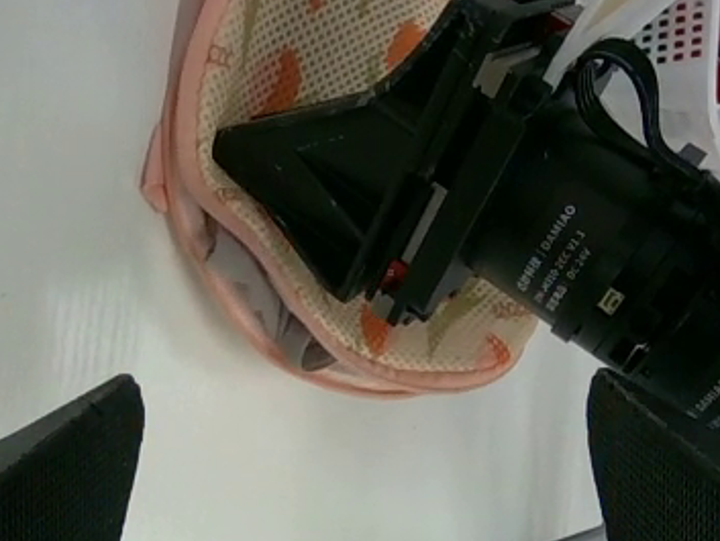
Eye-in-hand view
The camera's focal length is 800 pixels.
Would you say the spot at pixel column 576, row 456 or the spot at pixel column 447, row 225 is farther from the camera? Between the spot at pixel column 447, row 225 and the spot at pixel column 576, row 456, the one that lies farther from the camera is the spot at pixel column 576, row 456.
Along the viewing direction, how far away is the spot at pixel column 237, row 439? Measured from the camera, the spot at pixel column 237, row 439 is 31.2 cm away.
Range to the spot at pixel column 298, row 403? Looking through the camera, the spot at pixel column 298, row 403 is about 34.6 cm away.
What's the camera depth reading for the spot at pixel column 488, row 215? In this image, the depth of the spot at pixel column 488, row 215 is roughly 22.2 cm.
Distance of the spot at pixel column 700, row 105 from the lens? The camera's distance to the spot at pixel column 700, row 105 comes out to 62.7 cm.
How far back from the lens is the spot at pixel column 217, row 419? The photo places the spot at pixel column 217, row 419 at a depth of 30.1 cm.
